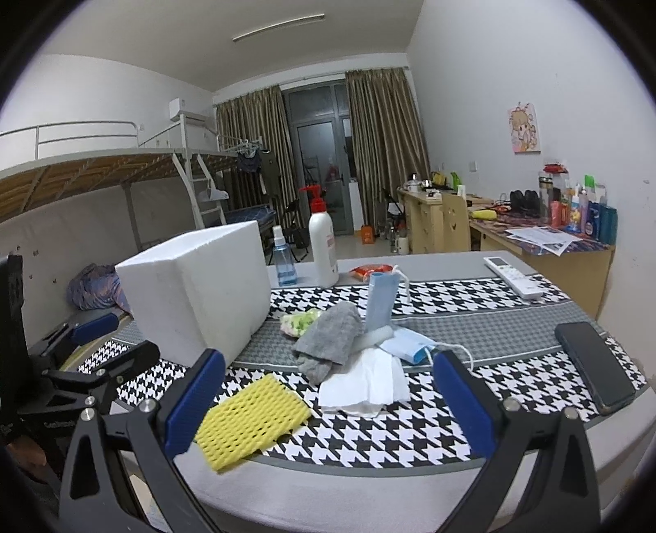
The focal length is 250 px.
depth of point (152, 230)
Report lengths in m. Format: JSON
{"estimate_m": 2.37}
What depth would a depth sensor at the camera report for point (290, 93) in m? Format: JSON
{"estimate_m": 3.33}
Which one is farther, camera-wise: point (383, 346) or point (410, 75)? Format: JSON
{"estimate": "point (410, 75)"}
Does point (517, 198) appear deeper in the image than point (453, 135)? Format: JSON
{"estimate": false}
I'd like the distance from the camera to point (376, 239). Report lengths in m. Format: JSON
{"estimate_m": 3.63}
